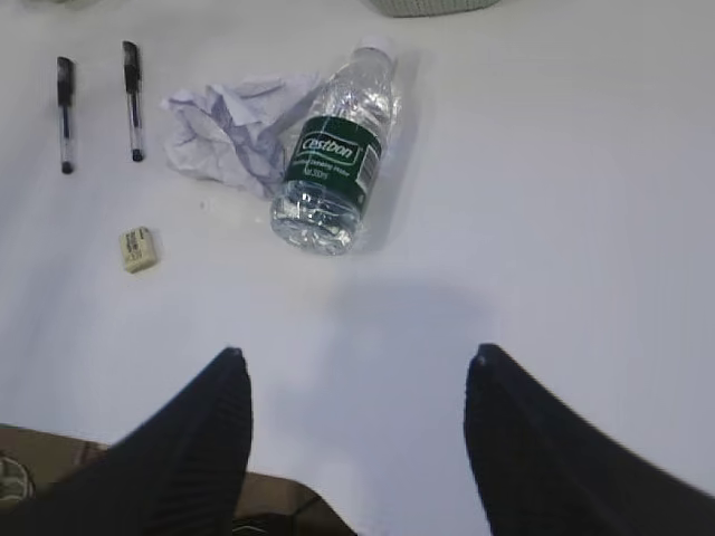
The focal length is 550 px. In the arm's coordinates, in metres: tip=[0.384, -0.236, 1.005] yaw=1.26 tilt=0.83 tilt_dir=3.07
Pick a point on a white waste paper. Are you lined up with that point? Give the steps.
White waste paper: pixel (227, 140)
Where the gripper would land, going straight down: (442, 421)
Offset right in the image ≈ -0.129 m
Offset up in the image ≈ 0.181 m
Image right, in the arm's axes = (cos(yaw), sin(yaw)) = (cos(1.26), sin(1.26)) = (0.306, 0.952)
Image up, in the arm's axes = (-sin(yaw), cos(yaw)) = (-0.952, 0.306)
Move = offset right × image right + offset up × image up = -0.129 × (0.306, 0.952) + 0.181 × (-0.952, 0.306) = (-0.212, -0.067) m
Target = tip + move = (0.384, -0.236) + (-0.212, -0.067) = (0.172, -0.303) m
Distance to move = √((-0.212)² + (-0.067)²) = 0.222 m
Lined up (within 0.02 m)? 0.222 ≥ 0.02, so no
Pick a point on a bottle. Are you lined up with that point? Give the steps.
Bottle: pixel (318, 206)
Where the gripper would land, going straight down: (442, 421)
Offset right in the image ≈ -0.067 m
Offset up in the image ≈ 0.132 m
Image right, in the arm's axes = (cos(yaw), sin(yaw)) = (cos(1.26), sin(1.26)) = (0.306, 0.952)
Image up, in the arm's axes = (-sin(yaw), cos(yaw)) = (-0.952, 0.306)
Move = offset right × image right + offset up × image up = -0.067 × (0.306, 0.952) + 0.132 × (-0.952, 0.306) = (-0.146, -0.023) m
Target = tip + move = (0.384, -0.236) + (-0.146, -0.023) = (0.238, -0.259) m
Distance to move = √((-0.146)² + (-0.023)²) = 0.148 m
Lined up (within 0.02 m)? 0.148 ≥ 0.02, so no
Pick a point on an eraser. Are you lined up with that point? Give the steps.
Eraser: pixel (137, 242)
Where the gripper would land, going straight down: (442, 421)
Offset right in the image ≈ -0.226 m
Offset up in the image ≈ 0.138 m
Image right, in the arm's axes = (cos(yaw), sin(yaw)) = (cos(1.26), sin(1.26)) = (0.306, 0.952)
Image up, in the arm's axes = (-sin(yaw), cos(yaw)) = (-0.952, 0.306)
Move = offset right × image right + offset up × image up = -0.226 × (0.306, 0.952) + 0.138 × (-0.952, 0.306) = (-0.201, -0.173) m
Target = tip + move = (0.384, -0.236) + (-0.201, -0.173) = (0.183, -0.409) m
Distance to move = √((-0.201)² + (-0.173)²) = 0.265 m
Lined up (within 0.02 m)? 0.265 ≥ 0.02, so no
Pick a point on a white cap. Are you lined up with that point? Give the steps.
White cap: pixel (381, 44)
Where the gripper would land, going straight down: (442, 421)
Offset right in the image ≈ -0.027 m
Offset up in the image ≈ 0.274 m
Image right, in the arm's axes = (cos(yaw), sin(yaw)) = (cos(1.26), sin(1.26)) = (0.306, 0.952)
Image up, in the arm's axes = (-sin(yaw), cos(yaw)) = (-0.952, 0.306)
Move = offset right × image right + offset up × image up = -0.027 × (0.306, 0.952) + 0.274 × (-0.952, 0.306) = (-0.269, 0.058) m
Target = tip + move = (0.384, -0.236) + (-0.269, 0.058) = (0.115, -0.178) m
Distance to move = √((-0.269)² + 0.058²) = 0.275 m
Lined up (within 0.02 m)? 0.275 ≥ 0.02, so no
